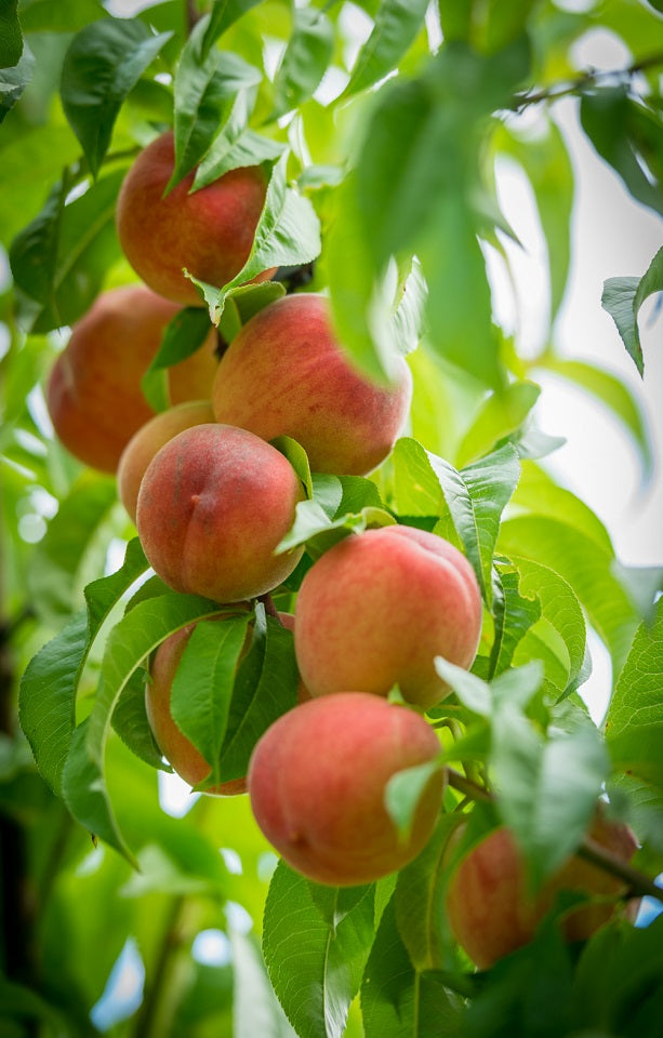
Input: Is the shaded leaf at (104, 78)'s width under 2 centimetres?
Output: no
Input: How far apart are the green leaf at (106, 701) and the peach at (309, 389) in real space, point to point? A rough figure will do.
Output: 14 centimetres
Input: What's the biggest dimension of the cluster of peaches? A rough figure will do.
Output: 31 centimetres
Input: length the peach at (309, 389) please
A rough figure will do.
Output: 7 centimetres
